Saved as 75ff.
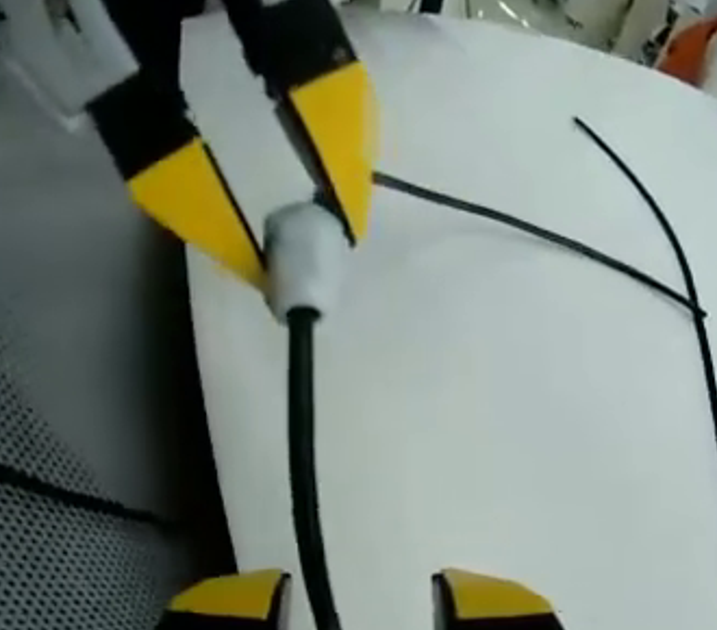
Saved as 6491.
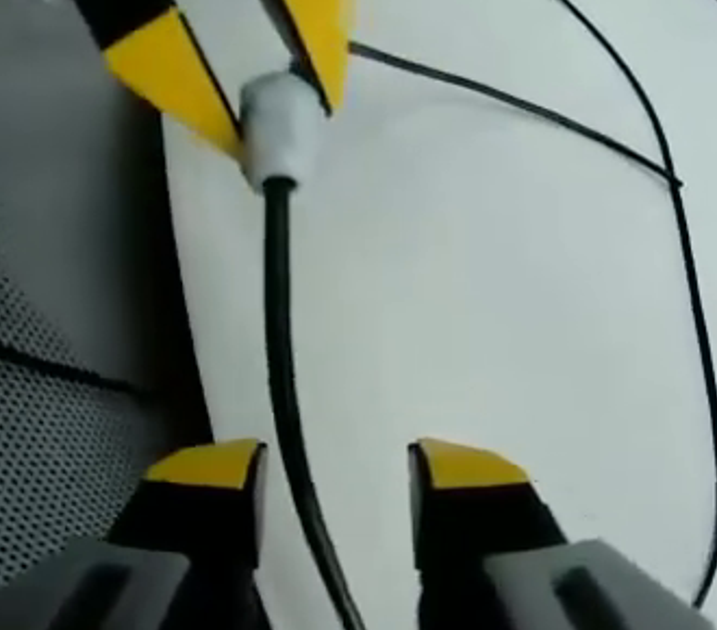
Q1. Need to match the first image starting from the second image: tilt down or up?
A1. up

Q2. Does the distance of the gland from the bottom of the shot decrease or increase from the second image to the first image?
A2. decrease

